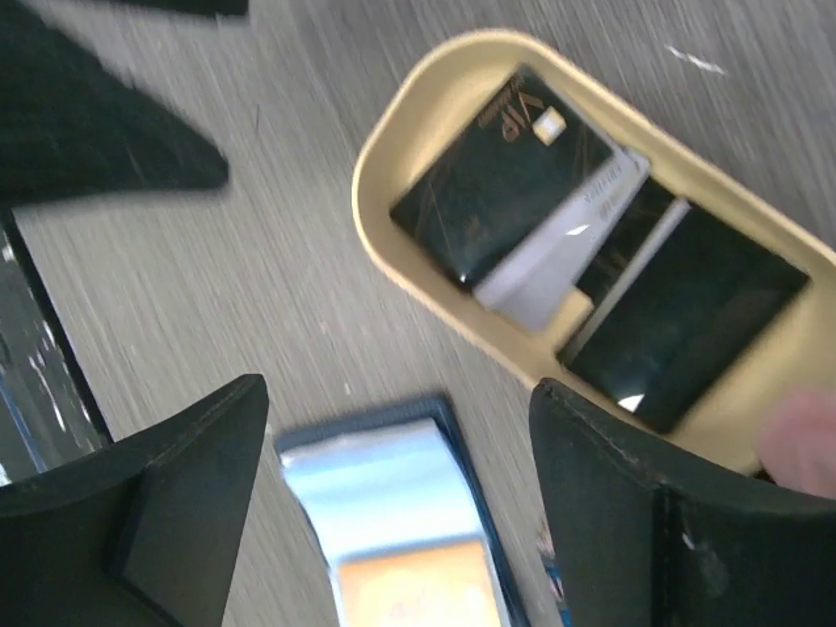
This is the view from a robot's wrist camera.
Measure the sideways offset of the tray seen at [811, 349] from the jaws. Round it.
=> Right: 16 cm
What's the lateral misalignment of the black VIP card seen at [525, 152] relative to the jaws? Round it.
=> Right: 5 cm
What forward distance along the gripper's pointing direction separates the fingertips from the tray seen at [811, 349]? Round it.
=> 4 cm
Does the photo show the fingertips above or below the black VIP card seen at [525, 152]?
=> Below
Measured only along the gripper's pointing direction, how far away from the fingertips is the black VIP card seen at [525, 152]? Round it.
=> 12 cm
